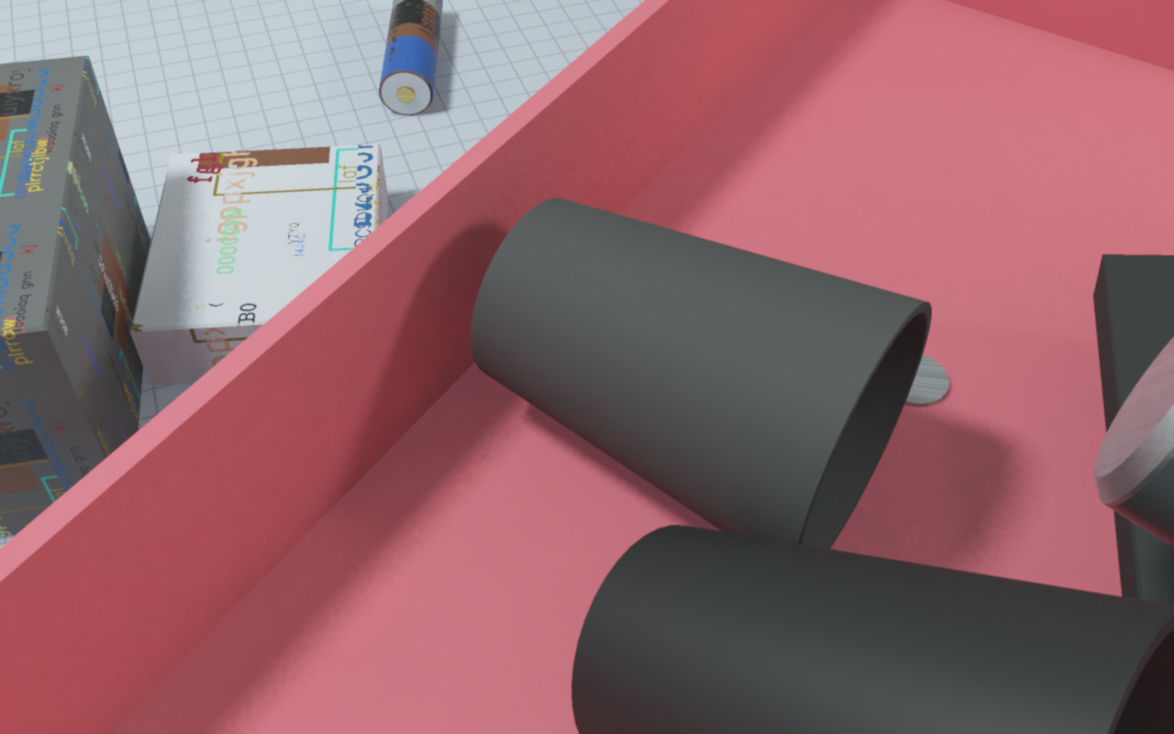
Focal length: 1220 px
Input: Tell me the distance from the viewpoint to the box at (x=246, y=246).
Output: About 0.393 m.
Input: Along the viewing direction, how far away is the battery at (x=411, y=56)?
Output: About 0.475 m.
Input: In this image, which is closer: the spot at pixel (x=988, y=516) or the cup at (x=703, y=364)?
Output: The cup at (x=703, y=364).
Input: Depth estimate for the spot at pixel (x=448, y=602), please.
Output: About 0.329 m.
Input: Depth to the spot at pixel (x=286, y=691), please.
Output: About 0.311 m.
Input: depth from camera for the spot at pixel (x=1135, y=368)
Output: About 0.341 m.
Input: i need the depth for the spot at pixel (x=477, y=490)
Output: About 0.355 m.
